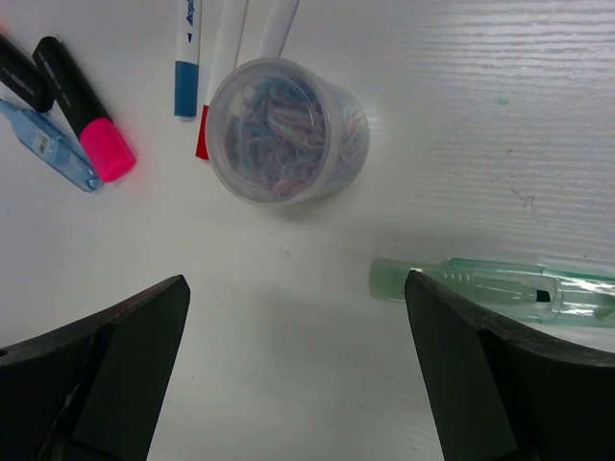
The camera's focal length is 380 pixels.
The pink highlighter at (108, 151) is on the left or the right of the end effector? left
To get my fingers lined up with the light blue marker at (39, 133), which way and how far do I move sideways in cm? 18.2 left
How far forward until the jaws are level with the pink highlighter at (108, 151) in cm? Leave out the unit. 11.3
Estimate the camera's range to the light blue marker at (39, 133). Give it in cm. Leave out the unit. 26.2
